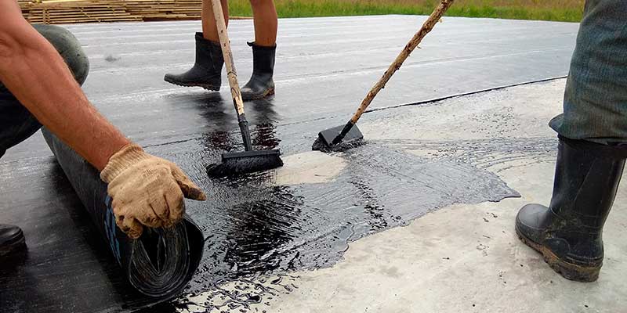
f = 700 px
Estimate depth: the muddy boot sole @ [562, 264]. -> Approx. 192.3 cm
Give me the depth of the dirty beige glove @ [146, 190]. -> Approx. 163.1 cm
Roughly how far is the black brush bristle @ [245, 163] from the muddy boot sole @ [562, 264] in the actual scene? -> Approx. 112.6 cm
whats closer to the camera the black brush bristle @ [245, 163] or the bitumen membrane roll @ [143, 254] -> The bitumen membrane roll
